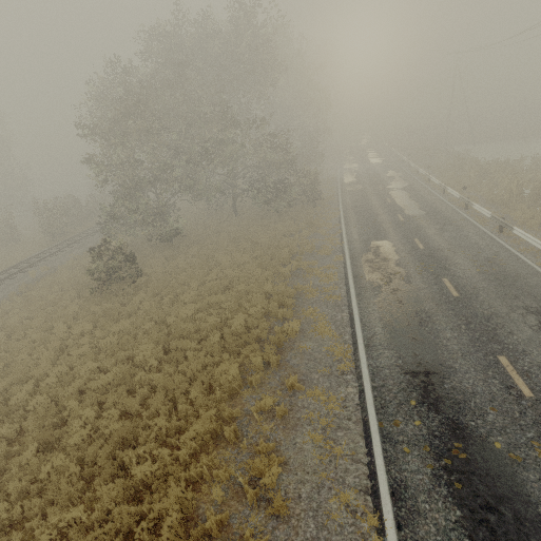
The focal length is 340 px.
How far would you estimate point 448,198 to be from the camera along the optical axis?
2656 centimetres

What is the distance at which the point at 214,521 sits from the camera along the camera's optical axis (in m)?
6.50

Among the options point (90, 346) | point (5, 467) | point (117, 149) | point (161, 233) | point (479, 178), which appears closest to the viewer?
point (5, 467)

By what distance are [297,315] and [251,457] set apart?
21.3 feet

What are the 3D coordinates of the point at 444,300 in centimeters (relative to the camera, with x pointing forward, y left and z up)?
(1299, -634, -111)

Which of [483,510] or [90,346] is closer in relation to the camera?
[483,510]

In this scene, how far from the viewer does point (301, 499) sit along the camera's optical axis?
6.98 m

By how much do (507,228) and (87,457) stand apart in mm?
20009

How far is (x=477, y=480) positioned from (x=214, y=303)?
1104 cm

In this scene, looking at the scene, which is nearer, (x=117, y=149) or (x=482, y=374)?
(x=482, y=374)

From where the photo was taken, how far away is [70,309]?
16185mm

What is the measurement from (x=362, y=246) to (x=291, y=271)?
4459 mm

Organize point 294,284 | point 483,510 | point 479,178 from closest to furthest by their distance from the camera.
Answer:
point 483,510 < point 294,284 < point 479,178

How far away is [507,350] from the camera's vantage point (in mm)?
10100

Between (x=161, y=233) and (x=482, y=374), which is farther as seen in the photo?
(x=161, y=233)

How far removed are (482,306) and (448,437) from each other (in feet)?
20.2

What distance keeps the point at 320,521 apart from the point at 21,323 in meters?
16.9

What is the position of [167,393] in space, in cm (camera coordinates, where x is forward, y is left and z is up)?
(1040, 331, -393)

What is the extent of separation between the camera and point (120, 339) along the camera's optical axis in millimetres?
13634

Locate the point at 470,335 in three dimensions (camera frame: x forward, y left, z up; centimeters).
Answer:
(1089, -611, -203)
